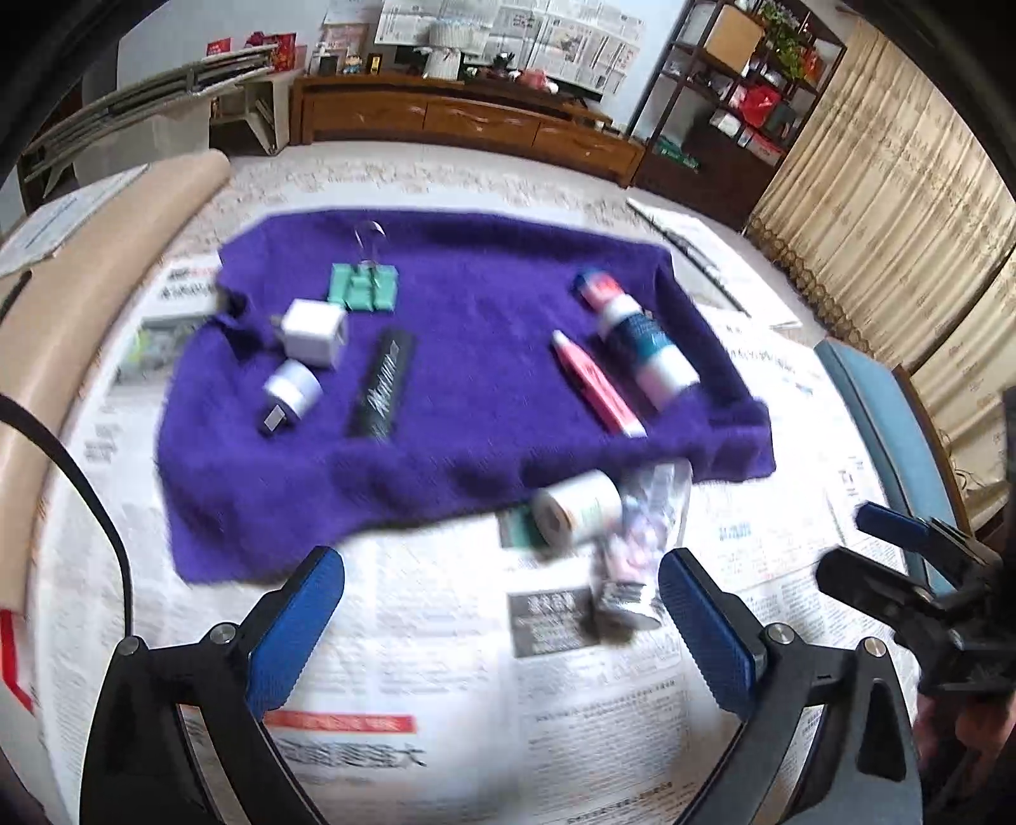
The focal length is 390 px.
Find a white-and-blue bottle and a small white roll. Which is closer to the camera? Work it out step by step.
White-and-blue bottle: pixel (648, 353), depth: about 22.0 cm
Small white roll: pixel (575, 514), depth: about 15.7 cm
Compare the depths: 15.7 < 22.0
Closer: small white roll
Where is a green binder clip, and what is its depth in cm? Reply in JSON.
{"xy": [364, 286], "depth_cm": 21.3}
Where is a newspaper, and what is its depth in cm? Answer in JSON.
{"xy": [445, 667], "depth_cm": 13.7}
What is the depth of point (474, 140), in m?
1.480
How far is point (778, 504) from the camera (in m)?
0.233
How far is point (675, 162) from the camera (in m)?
1.683
